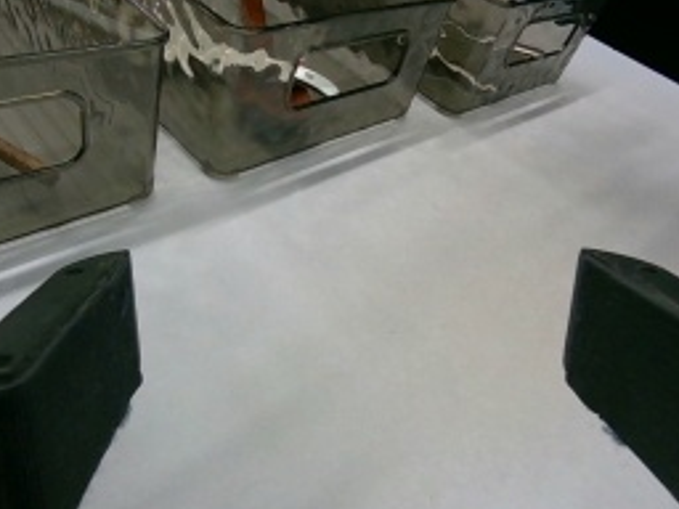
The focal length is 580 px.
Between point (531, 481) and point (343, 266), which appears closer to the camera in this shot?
point (531, 481)

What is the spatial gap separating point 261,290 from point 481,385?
94 millimetres

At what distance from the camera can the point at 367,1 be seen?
0.365m

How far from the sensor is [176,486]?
17.0 centimetres

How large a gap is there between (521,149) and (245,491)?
28.1cm

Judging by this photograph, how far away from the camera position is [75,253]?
0.219m

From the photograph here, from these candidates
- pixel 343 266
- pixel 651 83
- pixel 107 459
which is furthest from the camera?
pixel 651 83

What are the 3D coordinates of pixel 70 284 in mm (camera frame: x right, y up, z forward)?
(-42, -5, 87)

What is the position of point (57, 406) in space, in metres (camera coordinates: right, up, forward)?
(-0.036, -0.019, 0.071)

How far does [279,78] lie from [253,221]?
0.064m

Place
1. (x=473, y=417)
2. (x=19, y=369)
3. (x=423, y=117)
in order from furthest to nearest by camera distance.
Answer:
1. (x=423, y=117)
2. (x=473, y=417)
3. (x=19, y=369)

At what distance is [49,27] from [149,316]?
17.3 cm

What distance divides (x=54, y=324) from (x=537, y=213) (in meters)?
0.293

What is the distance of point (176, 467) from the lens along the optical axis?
0.569 feet

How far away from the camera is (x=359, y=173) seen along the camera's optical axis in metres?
0.306

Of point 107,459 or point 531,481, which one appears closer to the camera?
point 107,459

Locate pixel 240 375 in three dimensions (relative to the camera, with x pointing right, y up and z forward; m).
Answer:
(-0.035, -0.042, 0.202)

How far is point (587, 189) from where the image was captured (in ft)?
1.181

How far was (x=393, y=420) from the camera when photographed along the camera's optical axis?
0.679 feet

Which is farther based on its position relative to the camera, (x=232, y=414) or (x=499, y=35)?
(x=499, y=35)

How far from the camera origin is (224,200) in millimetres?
263

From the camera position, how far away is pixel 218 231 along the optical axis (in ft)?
0.815
